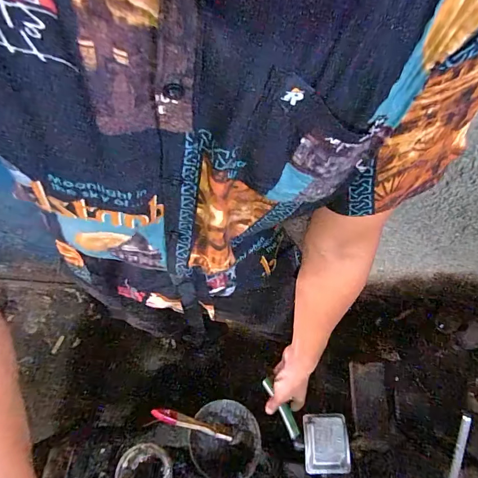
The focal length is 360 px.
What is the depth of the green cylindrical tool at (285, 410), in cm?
62.8
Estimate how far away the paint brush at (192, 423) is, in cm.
59.4
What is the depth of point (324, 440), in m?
0.583
